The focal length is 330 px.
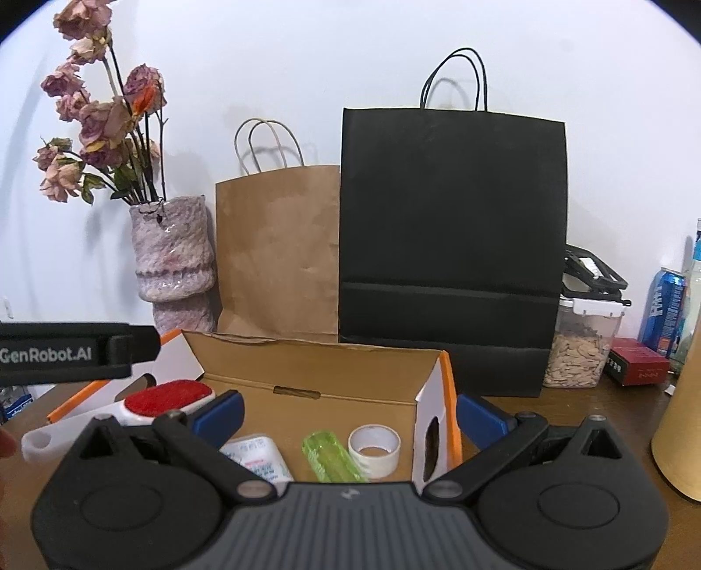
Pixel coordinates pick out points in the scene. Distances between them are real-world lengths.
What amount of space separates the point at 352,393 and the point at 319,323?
4.12 inches

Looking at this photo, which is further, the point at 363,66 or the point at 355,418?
the point at 363,66

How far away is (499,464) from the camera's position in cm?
6.4

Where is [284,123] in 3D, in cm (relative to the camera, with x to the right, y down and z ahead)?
(-10.1, -28.9, 41.8)

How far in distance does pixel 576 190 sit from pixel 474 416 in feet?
1.43

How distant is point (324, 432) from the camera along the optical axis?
267 mm

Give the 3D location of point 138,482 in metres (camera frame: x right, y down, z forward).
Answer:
(-0.044, 0.034, 0.049)

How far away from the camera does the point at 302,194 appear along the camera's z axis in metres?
0.39

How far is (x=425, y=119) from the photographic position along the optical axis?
0.29 m

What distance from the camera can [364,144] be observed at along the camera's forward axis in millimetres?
316

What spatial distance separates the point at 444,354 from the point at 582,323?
190 mm

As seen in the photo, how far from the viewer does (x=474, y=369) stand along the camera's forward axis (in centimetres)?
36.0

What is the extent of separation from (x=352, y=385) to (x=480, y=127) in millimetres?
318

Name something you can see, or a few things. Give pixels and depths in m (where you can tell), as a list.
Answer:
- white packet (258,456): 0.220 m
- blue can (666,307)
- red carton (639,364)

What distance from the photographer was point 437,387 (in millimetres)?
294

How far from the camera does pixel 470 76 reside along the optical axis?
1.127 ft

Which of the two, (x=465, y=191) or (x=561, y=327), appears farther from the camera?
(x=561, y=327)

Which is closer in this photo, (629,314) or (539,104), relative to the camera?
(539,104)
